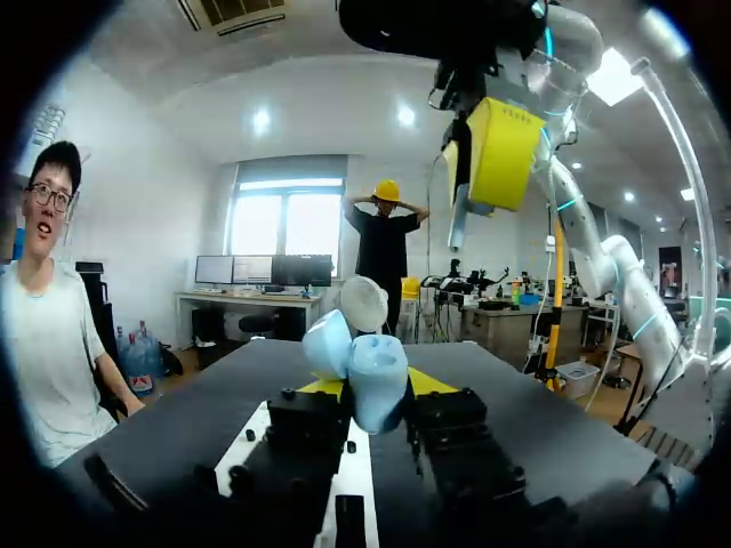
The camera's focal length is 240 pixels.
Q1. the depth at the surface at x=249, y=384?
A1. 0.366 m

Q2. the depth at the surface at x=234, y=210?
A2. 2.746 m

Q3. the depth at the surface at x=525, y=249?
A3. 2.789 m

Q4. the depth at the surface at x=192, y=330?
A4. 2.242 m

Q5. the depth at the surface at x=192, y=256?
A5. 2.270 m

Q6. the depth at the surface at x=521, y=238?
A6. 2.794 m

